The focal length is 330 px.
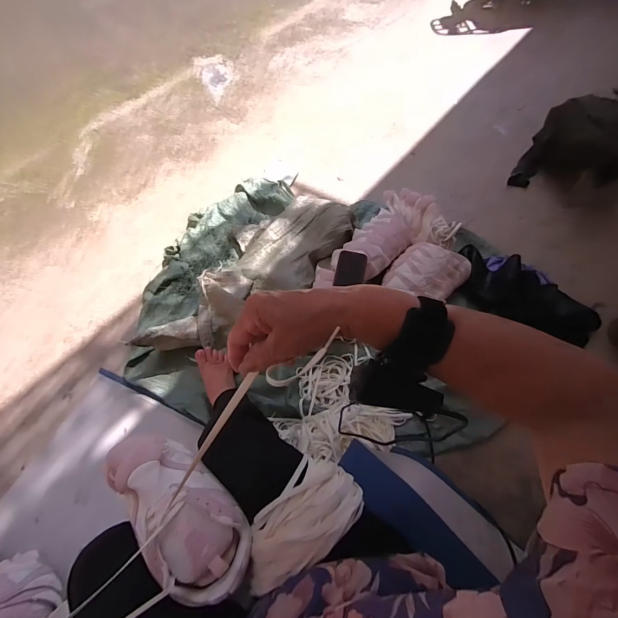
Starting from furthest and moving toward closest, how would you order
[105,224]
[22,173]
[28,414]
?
1. [22,173]
2. [105,224]
3. [28,414]

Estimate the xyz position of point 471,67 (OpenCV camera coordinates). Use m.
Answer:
(0.905, -1.346, 1.833)

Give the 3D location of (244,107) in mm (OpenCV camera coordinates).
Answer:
(-319, -1002, 1632)

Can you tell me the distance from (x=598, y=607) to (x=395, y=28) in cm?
273.0

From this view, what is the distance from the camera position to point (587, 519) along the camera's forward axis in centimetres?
17.8

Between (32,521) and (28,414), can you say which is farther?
(28,414)

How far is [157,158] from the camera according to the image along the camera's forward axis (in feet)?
4.719

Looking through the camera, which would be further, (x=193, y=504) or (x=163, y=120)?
(x=163, y=120)

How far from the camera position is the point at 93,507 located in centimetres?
76.3

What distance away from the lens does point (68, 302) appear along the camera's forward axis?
3.420 feet

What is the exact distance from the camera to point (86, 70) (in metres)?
1.746

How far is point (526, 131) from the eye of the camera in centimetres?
149.1

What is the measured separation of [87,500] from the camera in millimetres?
770

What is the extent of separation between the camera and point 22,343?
975 mm

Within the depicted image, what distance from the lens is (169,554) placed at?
15.72 inches

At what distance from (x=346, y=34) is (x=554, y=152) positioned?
1.481 meters

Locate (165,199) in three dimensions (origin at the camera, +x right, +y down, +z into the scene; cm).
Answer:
(-57.2, -43.4, 130.8)

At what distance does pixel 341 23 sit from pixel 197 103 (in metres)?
1.183

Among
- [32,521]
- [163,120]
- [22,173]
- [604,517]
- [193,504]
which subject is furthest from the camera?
[163,120]

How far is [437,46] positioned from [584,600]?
2.567m

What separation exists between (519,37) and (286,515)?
2.764 m

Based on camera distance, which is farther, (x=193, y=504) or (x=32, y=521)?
(x=32, y=521)

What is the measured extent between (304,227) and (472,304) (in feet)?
1.969
